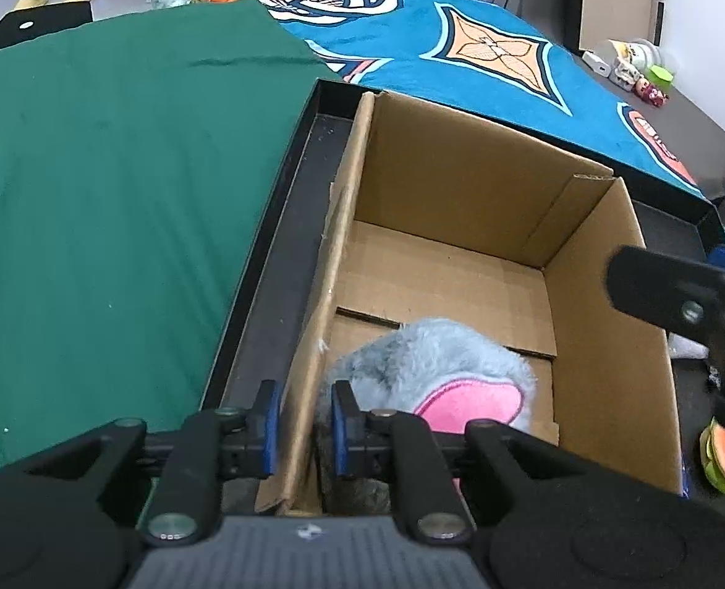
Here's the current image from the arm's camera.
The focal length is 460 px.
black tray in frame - Yes
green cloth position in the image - x=34, y=191
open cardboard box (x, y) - x=461, y=216
